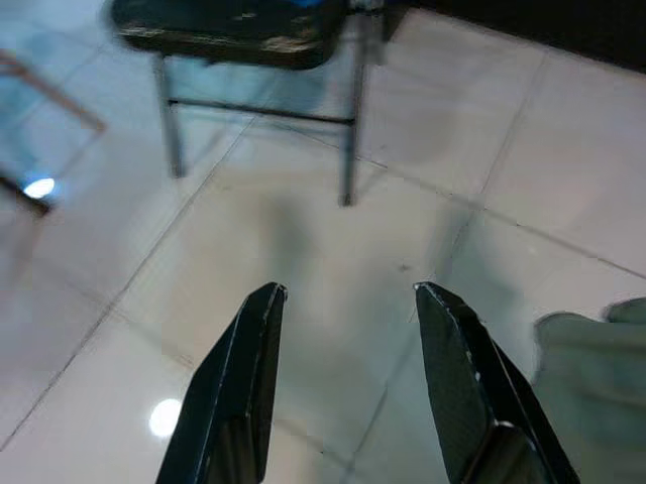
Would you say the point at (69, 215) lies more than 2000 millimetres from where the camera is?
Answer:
no
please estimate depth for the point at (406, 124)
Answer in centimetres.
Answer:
94.5 centimetres, roughly.
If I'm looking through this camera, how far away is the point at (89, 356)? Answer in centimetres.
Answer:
Roughly 78.6 centimetres.
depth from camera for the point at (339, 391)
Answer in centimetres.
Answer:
It's about 75.5 centimetres away.
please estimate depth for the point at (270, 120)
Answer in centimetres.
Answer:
Roughly 96.5 centimetres.
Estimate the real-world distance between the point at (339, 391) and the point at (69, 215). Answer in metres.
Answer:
Straight line: 0.685 metres.
